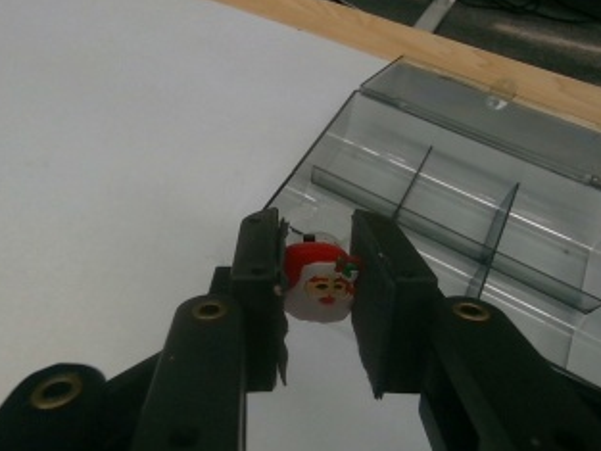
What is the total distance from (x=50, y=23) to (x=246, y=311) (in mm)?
426

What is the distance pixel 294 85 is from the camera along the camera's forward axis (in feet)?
1.157

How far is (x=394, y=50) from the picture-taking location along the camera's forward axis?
1.397 ft

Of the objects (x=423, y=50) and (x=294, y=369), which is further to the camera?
(x=423, y=50)

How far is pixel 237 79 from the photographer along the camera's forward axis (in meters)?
0.351

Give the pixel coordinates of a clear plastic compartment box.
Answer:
(482, 215)

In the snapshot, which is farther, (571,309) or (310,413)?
(571,309)

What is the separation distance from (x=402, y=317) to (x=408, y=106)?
23.2 cm

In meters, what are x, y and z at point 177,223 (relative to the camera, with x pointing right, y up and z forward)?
(-0.080, 0.001, 0.268)

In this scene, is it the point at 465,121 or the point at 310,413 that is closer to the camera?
the point at 310,413

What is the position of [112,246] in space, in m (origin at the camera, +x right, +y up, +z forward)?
(-0.118, -0.013, 0.255)

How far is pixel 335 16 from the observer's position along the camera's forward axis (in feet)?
1.474

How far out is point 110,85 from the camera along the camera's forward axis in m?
0.335

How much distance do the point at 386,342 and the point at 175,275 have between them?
19.3cm

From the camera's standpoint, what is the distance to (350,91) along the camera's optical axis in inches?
13.91

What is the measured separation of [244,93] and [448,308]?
0.997ft

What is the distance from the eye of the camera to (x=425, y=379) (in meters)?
0.077

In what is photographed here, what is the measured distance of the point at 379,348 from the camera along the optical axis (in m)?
0.080

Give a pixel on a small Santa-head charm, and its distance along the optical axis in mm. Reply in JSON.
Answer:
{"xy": [319, 284], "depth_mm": 94}
